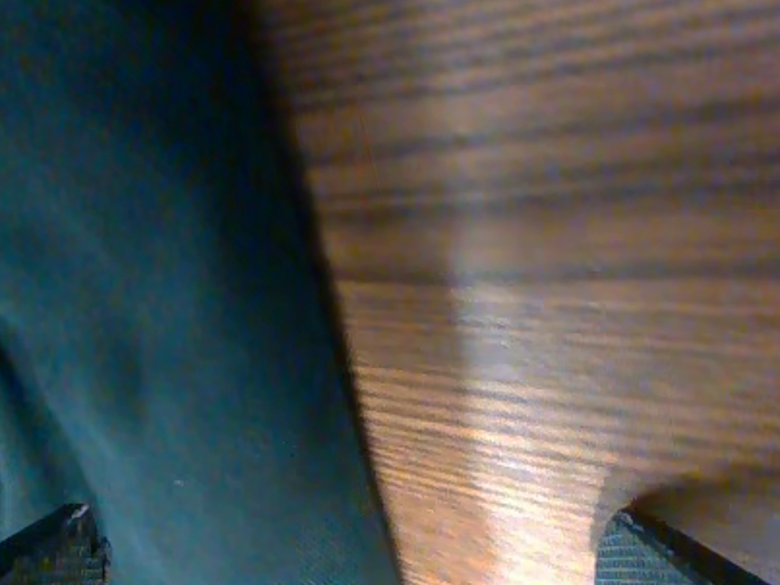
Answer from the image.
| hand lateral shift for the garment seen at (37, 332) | 73 mm to the left |
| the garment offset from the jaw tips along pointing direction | 56 mm |
